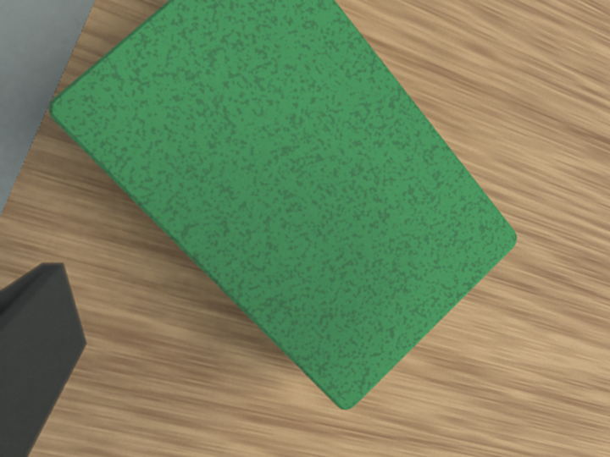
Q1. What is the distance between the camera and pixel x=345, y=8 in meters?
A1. 0.158 m

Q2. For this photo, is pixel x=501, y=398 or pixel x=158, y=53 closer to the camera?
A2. pixel x=158, y=53

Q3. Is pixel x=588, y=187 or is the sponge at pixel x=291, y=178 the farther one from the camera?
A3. pixel x=588, y=187

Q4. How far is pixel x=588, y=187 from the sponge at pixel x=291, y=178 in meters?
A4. 0.125 m

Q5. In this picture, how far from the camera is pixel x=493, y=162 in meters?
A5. 0.175 m

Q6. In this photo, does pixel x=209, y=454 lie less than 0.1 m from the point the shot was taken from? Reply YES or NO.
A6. NO

